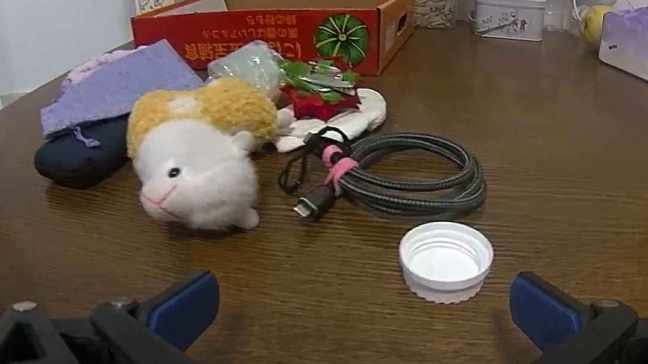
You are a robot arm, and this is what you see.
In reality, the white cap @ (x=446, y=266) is 40mm wide.
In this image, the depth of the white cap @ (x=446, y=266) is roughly 187mm.
